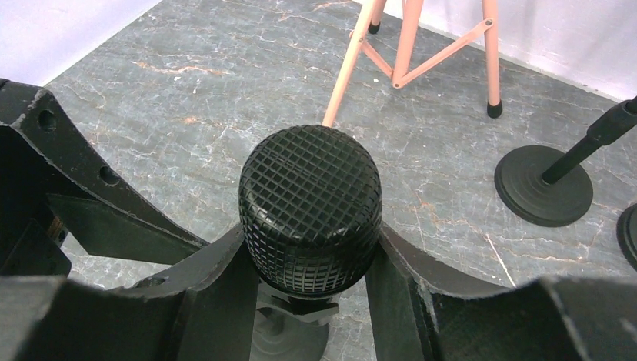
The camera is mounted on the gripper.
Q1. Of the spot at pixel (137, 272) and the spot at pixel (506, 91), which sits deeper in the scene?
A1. the spot at pixel (506, 91)

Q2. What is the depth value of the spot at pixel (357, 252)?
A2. 0.096m

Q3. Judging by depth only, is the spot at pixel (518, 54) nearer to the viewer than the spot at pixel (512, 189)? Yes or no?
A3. no

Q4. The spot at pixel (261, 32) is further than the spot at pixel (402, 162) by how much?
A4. 0.138m

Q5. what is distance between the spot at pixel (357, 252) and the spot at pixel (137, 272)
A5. 0.387m

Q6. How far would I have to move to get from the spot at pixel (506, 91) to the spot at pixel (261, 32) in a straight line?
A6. 0.412m

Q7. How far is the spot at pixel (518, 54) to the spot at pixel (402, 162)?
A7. 0.285m

